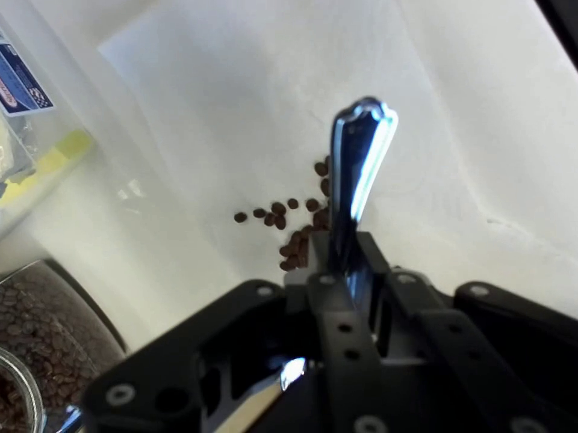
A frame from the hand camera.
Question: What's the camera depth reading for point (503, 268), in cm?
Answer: 26.3 cm

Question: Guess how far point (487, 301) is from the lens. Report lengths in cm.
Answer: 11.9 cm

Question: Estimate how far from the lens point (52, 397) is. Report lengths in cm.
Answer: 33.3 cm

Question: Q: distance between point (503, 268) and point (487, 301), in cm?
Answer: 16.0 cm

